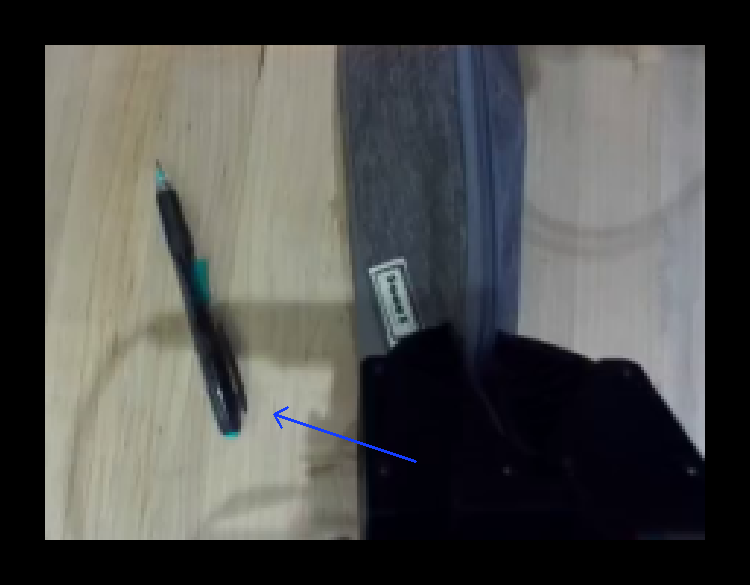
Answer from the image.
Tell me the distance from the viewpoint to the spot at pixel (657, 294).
10.9 inches
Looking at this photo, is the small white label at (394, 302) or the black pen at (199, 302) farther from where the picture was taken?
the black pen
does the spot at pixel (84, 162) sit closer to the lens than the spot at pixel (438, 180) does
no
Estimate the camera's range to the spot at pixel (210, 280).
10.2 inches
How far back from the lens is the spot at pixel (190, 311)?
9.8 inches
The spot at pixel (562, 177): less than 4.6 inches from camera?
no
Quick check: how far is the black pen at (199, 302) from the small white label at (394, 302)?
4.3 inches
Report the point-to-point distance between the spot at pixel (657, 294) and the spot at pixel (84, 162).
12.4 inches
